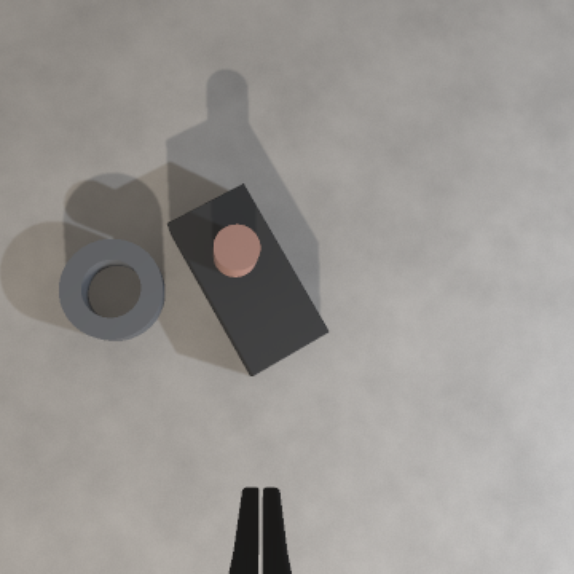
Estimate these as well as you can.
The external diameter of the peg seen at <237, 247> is 2.4 centimeters.
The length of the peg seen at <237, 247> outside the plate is 2.1 centimeters.
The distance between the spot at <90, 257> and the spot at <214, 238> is 6.8 centimeters.
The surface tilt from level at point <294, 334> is 0°.
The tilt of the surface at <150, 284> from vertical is 90°.
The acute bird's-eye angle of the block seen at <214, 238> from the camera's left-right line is 60°.
